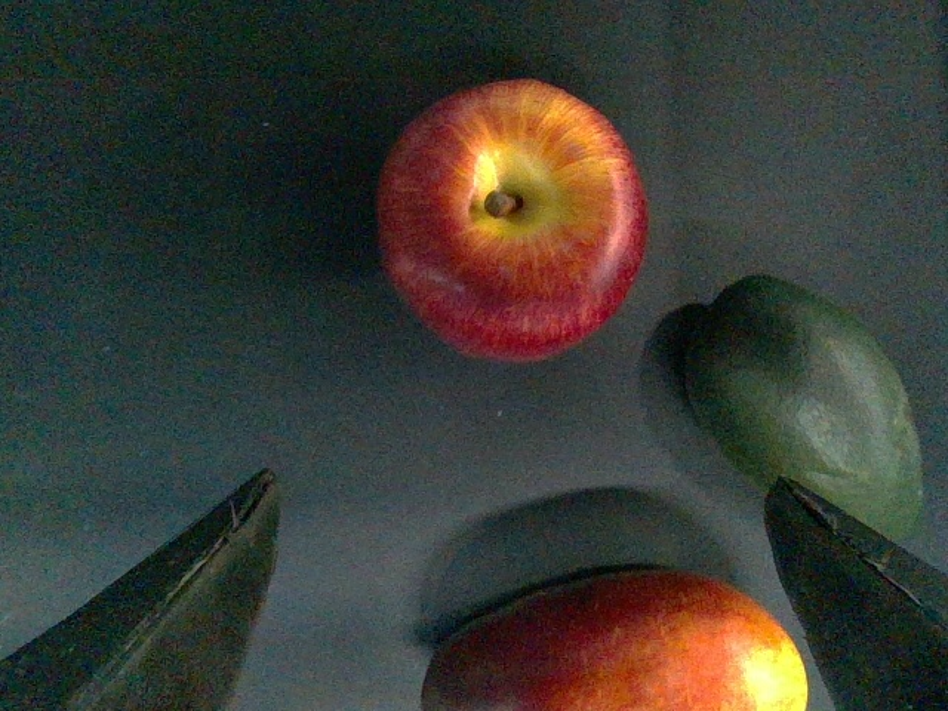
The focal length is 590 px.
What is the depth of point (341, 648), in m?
0.21
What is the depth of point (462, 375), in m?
0.21
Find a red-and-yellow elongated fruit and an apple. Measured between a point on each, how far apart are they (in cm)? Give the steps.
Red-and-yellow elongated fruit: at (622, 645), depth ~ 17.5 cm
Apple: at (511, 218), depth ~ 15.6 cm
Difference in the image plane ~ 12.7 cm
Depth difference = 17.5 - 15.6 = 1.9 cm
Straight-line distance = sqrt(difference in the image plane**2 + depth difference**2) = sqrt(12.7**2 + 1.9**2) = 12.8 cm
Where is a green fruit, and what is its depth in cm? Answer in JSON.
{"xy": [808, 394], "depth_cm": 17.5}
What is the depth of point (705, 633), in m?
0.18
